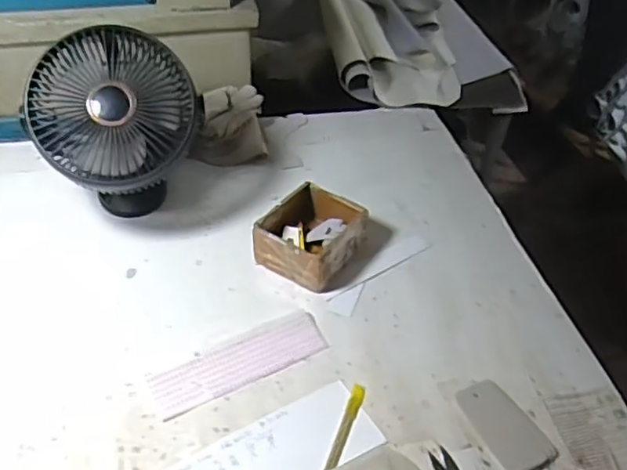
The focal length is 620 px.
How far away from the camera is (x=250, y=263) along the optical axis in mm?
823

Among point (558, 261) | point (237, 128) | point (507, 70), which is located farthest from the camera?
point (558, 261)

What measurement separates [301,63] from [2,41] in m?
0.736

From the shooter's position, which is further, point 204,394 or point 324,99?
point 324,99

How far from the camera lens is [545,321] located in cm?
79.7

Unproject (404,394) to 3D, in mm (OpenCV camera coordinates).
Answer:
(102, 180, 700)

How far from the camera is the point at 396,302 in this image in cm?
80.3

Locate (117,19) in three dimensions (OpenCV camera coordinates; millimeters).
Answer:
(-286, -315, 906)

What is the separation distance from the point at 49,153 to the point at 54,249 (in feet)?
0.491

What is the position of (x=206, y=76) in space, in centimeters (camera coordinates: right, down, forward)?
(-17.9, -26.5, 103.6)

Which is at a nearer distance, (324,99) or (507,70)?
(324,99)

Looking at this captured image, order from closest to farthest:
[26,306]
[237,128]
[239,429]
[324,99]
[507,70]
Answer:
[239,429] → [26,306] → [237,128] → [324,99] → [507,70]

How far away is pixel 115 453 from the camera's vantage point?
2.059 ft

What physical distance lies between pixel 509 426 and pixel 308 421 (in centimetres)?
22.2

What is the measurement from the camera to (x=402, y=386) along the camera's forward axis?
2.320 ft

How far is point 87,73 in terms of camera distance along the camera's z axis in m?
0.753

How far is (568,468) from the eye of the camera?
650mm

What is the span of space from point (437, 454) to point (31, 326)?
1.570 feet

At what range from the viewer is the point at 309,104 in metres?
1.514

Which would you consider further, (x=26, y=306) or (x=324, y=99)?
(x=324, y=99)

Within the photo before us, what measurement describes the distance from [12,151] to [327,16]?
2.843 ft

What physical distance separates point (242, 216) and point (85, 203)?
0.229 meters

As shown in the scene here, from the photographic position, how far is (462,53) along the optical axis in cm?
180.2
